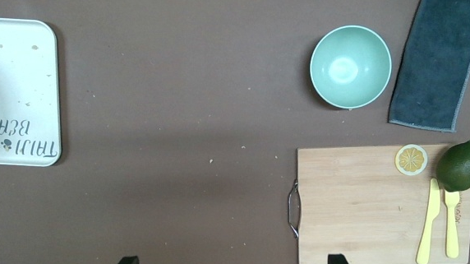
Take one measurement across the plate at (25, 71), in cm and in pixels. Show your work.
Physical size ≈ 26.5 cm
Edge pixels: (25, 20), (25, 164)
Size in pixels = 164 - 20 = 144 px
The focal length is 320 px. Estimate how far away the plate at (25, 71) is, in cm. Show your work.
Distance from the camera = focal length × physical size / size in pixels = 320 × 26.5 / 144 = 58.9 cm
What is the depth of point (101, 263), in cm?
63.4
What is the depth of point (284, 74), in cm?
56.9
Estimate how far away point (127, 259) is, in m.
0.14
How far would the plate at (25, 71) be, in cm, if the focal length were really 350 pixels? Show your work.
Distance from the camera = focal length × physical size / size in pixels = 350 × 26.5 / 144 = 64.4 cm
